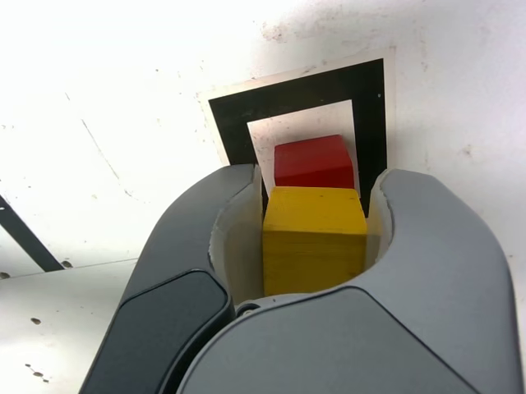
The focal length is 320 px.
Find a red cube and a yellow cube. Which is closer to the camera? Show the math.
Red cube: at (316, 162), depth ≈ 16.8 cm
Yellow cube: at (324, 254), depth ≈ 12.0 cm
Comparison: 12.0 < 16.8
Closer: yellow cube
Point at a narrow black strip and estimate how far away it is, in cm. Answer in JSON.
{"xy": [11, 222], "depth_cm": 24.3}
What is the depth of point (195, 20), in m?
0.160
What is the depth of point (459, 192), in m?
0.212
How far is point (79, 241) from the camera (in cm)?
25.2
